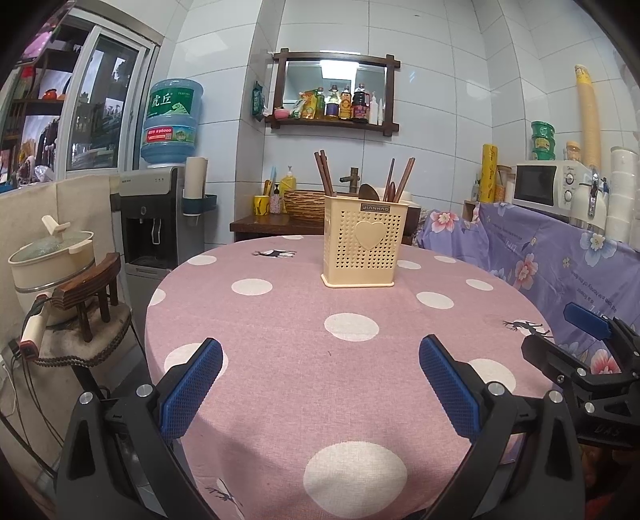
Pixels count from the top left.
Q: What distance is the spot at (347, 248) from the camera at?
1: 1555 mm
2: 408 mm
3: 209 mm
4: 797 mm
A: 2
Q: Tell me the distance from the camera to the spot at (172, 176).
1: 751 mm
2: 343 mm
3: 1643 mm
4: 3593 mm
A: 1
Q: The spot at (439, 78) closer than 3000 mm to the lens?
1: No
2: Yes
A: 2
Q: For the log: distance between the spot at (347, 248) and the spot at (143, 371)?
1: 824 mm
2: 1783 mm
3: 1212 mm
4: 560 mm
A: 3
